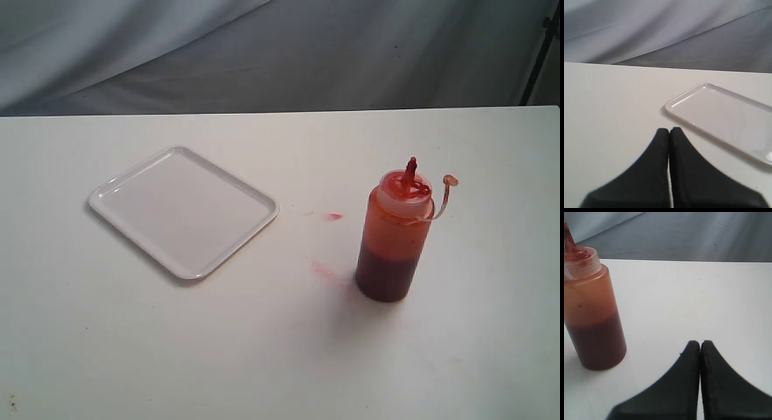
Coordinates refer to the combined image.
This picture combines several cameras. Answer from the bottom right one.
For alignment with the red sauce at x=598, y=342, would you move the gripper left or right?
Left
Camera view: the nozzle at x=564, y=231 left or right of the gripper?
Left
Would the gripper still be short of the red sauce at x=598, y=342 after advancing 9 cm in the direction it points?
Yes
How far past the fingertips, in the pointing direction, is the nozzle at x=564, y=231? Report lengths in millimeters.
160 mm
